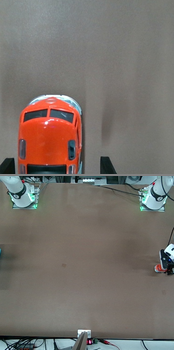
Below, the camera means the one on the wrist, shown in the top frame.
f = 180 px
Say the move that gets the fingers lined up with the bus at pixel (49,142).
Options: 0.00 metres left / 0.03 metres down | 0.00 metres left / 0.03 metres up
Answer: 0.00 metres left / 0.03 metres up
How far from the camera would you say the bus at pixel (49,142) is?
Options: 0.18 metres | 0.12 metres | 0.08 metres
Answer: 0.12 metres
